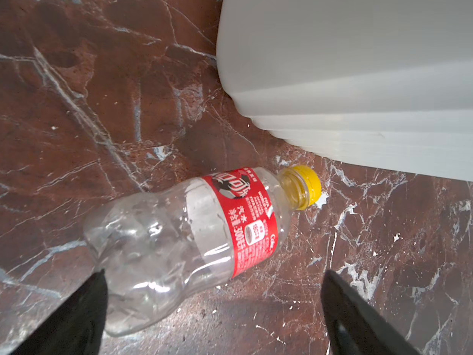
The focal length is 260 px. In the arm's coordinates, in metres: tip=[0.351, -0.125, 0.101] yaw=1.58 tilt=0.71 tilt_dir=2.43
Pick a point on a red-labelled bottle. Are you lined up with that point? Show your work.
Red-labelled bottle: pixel (190, 241)
Spot straight below the gripper: (177, 257)
Error right in the picture ≈ 0.007 m
Error up in the picture ≈ 0.006 m
Picture right, in the arm's axes = (cos(yaw), sin(yaw)) = (cos(1.58), sin(1.58)) = (-0.009, 1.000)
Picture up, in the arm's axes = (-sin(yaw), cos(yaw)) = (-1.000, -0.009)
Move = error right × picture right + error up × picture up = 0.007 × (-0.009, 1.000) + 0.006 × (-1.000, -0.009) = (-0.006, 0.007) m
Target = tip + move = (0.351, -0.125) + (-0.006, 0.007) = (0.345, -0.118) m
Distance to move = √((-0.006)² + 0.007²) = 0.009 m
Lined up (within 0.02 m)? 0.009 < 0.02, so yes
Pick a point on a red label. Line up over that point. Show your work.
Red label: pixel (246, 220)
Spot straight below the gripper: (177, 257)
Error right in the picture ≈ 0.039 m
Error up in the picture ≈ 0.012 m
Picture right, in the arm's axes = (cos(yaw), sin(yaw)) = (cos(1.58), sin(1.58)) = (-0.009, 1.000)
Picture up, in the arm's axes = (-sin(yaw), cos(yaw)) = (-1.000, -0.009)
Move = error right × picture right + error up × picture up = 0.039 × (-0.009, 1.000) + 0.012 × (-1.000, -0.009) = (-0.012, 0.039) m
Target = tip + move = (0.351, -0.125) + (-0.012, 0.039) = (0.339, -0.086) m
Distance to move = √((-0.012)² + 0.039²) = 0.041 m
Lined up already (within 0.02 m)? 0.041 ≥ 0.02, so no
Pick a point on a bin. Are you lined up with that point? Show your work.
Bin: pixel (404, 32)
Spot straight below the gripper: (177, 257)
Error right in the picture ≈ 0.042 m
Error up in the picture ≈ 0.081 m
Picture right, in the arm's axes = (cos(yaw), sin(yaw)) = (cos(1.58), sin(1.58)) = (-0.009, 1.000)
Picture up, in the arm's axes = (-sin(yaw), cos(yaw)) = (-1.000, -0.009)
Move = error right × picture right + error up × picture up = 0.042 × (-0.009, 1.000) + 0.081 × (-1.000, -0.009) = (-0.081, 0.041) m
Target = tip + move = (0.351, -0.125) + (-0.081, 0.041) = (0.270, -0.084) m
Distance to move = √((-0.081)² + 0.041²) = 0.091 m
Lined up (within 0.02 m)? 0.091 ≥ 0.02, so no
